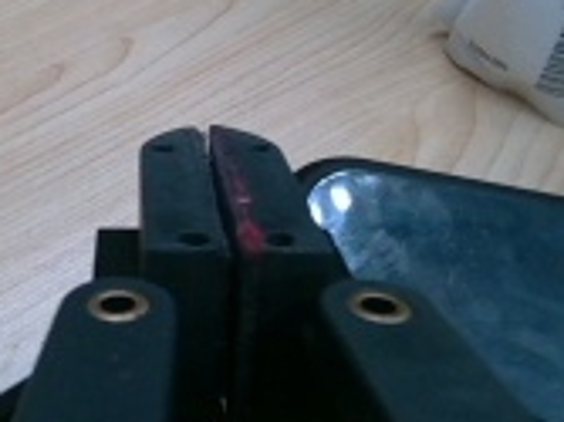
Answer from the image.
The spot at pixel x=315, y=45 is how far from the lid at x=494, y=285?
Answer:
22.2 cm
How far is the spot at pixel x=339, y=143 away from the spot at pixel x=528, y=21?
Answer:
8.4 cm
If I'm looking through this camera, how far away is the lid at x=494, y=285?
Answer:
11.5 cm
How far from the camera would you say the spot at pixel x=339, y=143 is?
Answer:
28.2 cm
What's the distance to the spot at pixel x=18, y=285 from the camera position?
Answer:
20.5 cm
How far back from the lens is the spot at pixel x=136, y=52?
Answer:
28.7 cm
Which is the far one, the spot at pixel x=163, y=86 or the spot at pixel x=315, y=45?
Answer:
The spot at pixel x=315, y=45
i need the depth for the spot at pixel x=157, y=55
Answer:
28.9 cm
